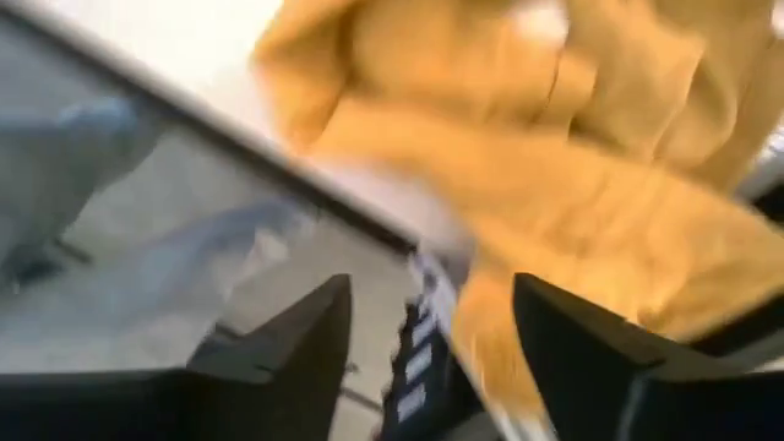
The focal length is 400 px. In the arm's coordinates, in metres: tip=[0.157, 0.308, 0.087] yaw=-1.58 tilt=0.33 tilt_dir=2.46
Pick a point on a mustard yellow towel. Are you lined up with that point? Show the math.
Mustard yellow towel: pixel (576, 184)
Where the gripper would land: (460, 167)
Offset right in the picture ≈ 0.049 m
Offset up in the picture ≈ -0.006 m
Picture right, in the arm's axes = (cos(yaw), sin(yaw)) = (cos(-1.58), sin(-1.58)) = (-0.009, -1.000)
Picture up, in the arm's axes = (-sin(yaw), cos(yaw)) = (1.000, -0.009)
Move = offset right × picture right + offset up × picture up = 0.049 × (-0.009, -1.000) + (-0.006) × (1.000, -0.009) = (-0.006, -0.049) m
New position = tip + move = (0.157, 0.308) + (-0.006, -0.049) = (0.151, 0.259) m
Length of the move = √((-0.006)² + (-0.049)²) = 0.049 m
Lined up (within 0.02 m)? 0.049 ≥ 0.02, so no
